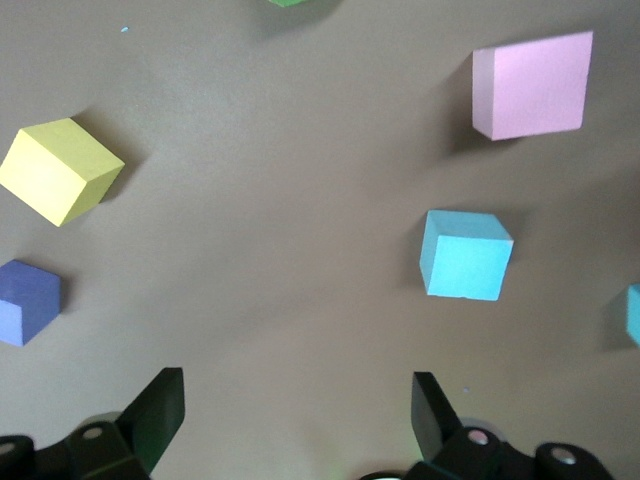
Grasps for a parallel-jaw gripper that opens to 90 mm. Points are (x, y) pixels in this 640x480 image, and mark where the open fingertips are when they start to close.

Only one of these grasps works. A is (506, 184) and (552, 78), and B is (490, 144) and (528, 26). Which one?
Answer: B

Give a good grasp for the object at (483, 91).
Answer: [[521, 140], [524, 25]]

